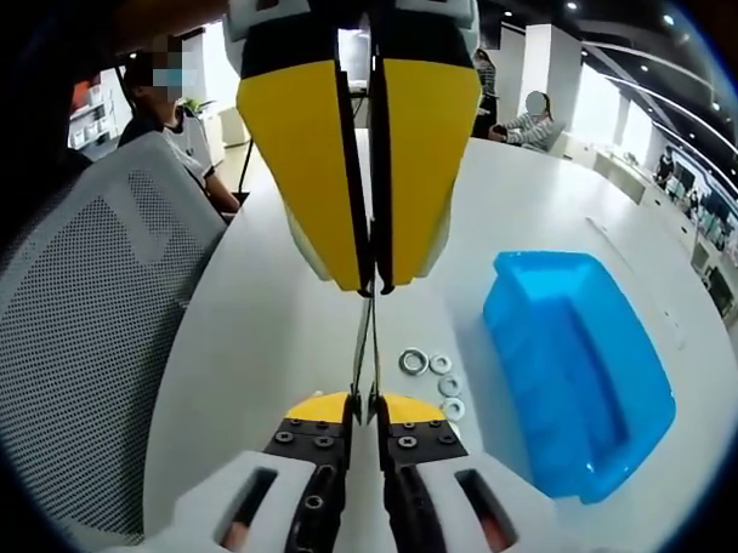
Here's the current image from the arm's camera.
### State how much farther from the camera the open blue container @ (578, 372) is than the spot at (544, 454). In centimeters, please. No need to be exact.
5 cm.

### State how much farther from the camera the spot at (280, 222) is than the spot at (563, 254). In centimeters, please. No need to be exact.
11 cm.

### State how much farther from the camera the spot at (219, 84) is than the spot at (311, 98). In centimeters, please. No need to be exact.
269 cm.

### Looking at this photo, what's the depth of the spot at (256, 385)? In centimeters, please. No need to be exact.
14 cm.

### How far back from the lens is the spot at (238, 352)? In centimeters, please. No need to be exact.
16 cm.

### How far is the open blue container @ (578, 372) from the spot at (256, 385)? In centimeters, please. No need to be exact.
23 cm.

